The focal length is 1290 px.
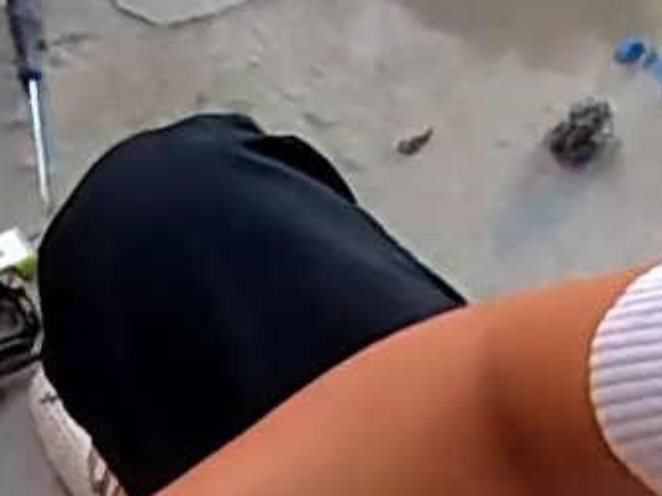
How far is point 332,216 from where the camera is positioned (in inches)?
20.50

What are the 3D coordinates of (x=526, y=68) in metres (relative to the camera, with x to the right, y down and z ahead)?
(0.160, -0.150, 1.173)

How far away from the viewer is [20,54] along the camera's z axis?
1.119 m

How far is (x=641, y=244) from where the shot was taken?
109.2 cm

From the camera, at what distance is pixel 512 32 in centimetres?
118.9

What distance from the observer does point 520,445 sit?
1.414 feet

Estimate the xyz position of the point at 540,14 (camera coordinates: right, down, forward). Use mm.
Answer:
(174, -198, 1200)

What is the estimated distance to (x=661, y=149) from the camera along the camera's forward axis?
1149 mm

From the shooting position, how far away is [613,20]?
47.31 inches

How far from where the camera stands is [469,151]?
3.671ft

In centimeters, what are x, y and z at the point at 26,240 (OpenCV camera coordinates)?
(-24.5, -0.8, 102.4)

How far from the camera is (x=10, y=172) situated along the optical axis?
3.512ft
